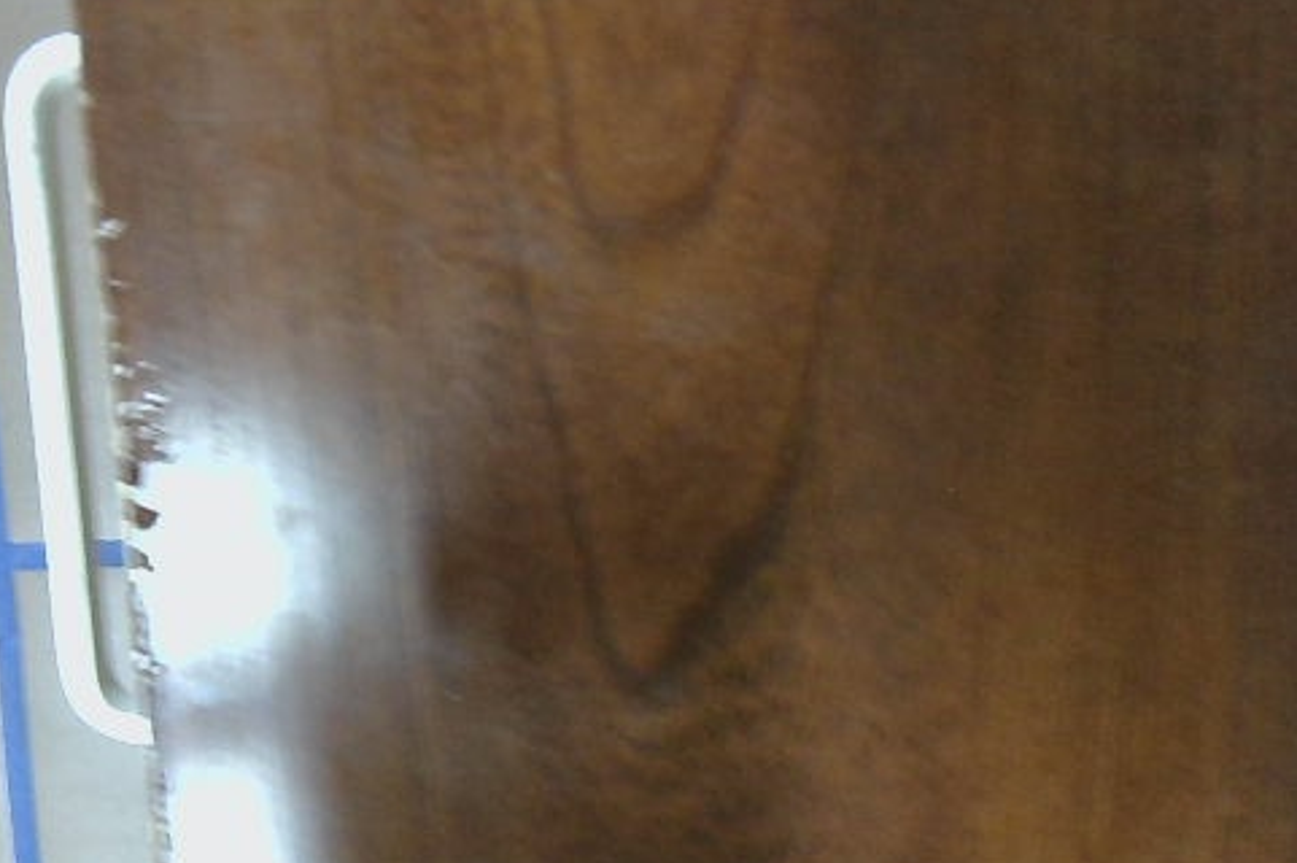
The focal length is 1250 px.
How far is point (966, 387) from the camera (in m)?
0.248
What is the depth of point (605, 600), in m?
0.253
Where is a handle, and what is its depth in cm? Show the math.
Position in the image: (49, 71)
Edges: (35, 44), (106, 734)
Size in pixels = sqrt((106 - 35)^2 + (734 - 44)^2) = 694 px
Real size: about 16.6 cm
Distance from the camera = focal length * real size / size in pixels = 1250 * 16.6 / 694 = 29.9 cm
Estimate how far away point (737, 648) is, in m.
0.255
